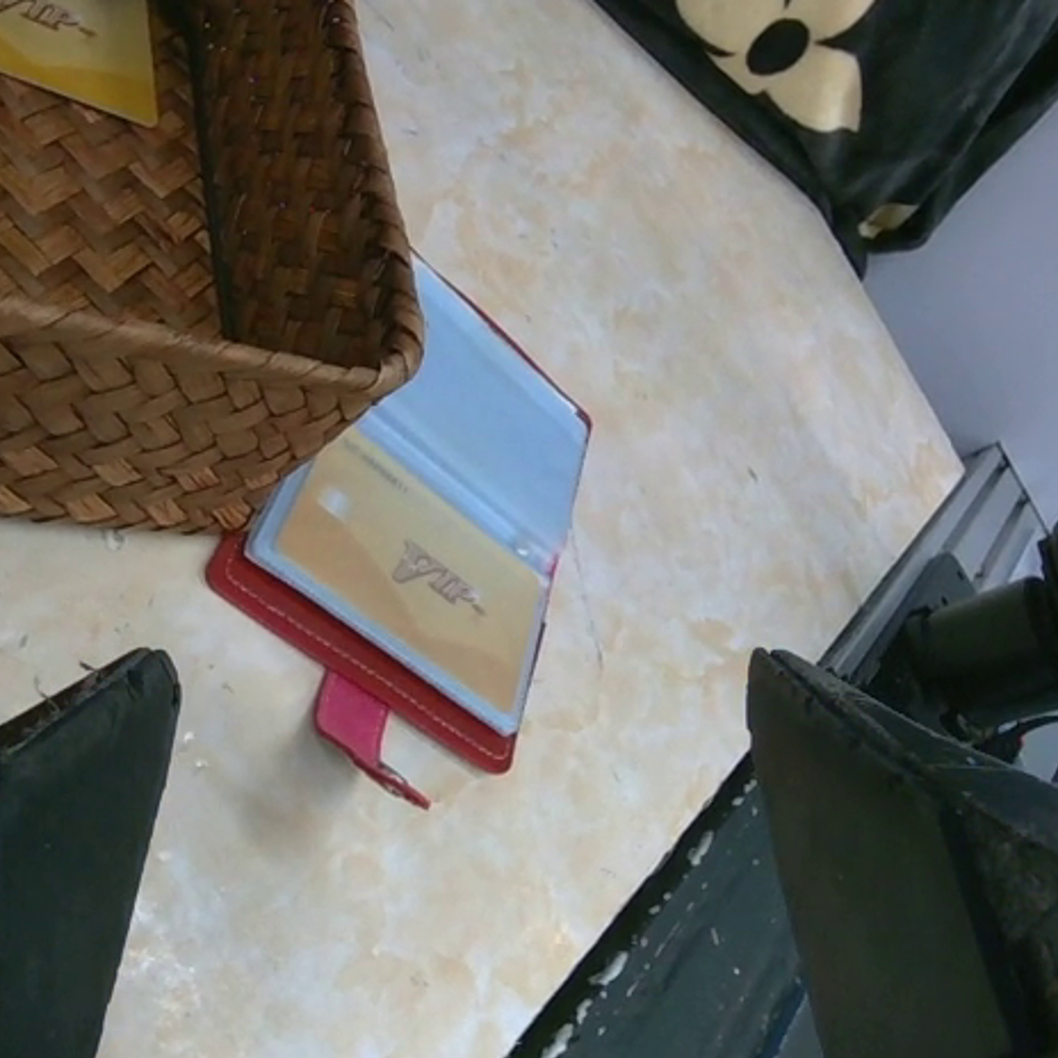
[request] For someone facing the camera, would it be right to tell them the tan card at (372, 534) is on their left compared to the yellow card at (69, 46)?
[reply] Yes
[request] If only the right half of the picture were kept, would the yellow card at (69, 46) be cropped out?
[reply] Yes
[request] After rotating the image 180 degrees, would the tan card at (372, 534) be shown higher than the yellow card at (69, 46)?
[reply] Yes
[request] Sweeping upward from the bottom border of the picture, would the yellow card at (69, 46) be reached before the tan card at (372, 534)?
[reply] No
